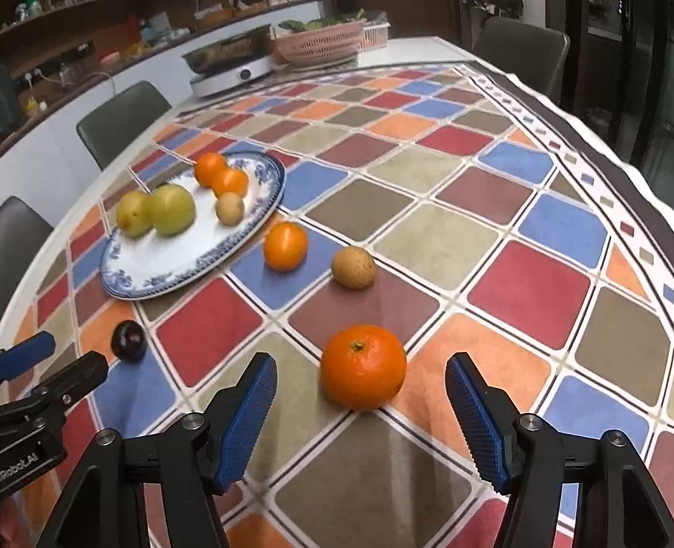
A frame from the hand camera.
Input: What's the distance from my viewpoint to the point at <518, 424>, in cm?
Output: 6.9cm
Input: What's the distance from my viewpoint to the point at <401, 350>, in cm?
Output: 14.2cm
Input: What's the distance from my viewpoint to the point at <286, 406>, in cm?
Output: 15.8cm
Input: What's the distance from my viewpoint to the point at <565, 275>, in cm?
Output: 17.3cm
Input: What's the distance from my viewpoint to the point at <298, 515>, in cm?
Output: 11.8cm
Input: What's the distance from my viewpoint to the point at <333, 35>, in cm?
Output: 58.0cm
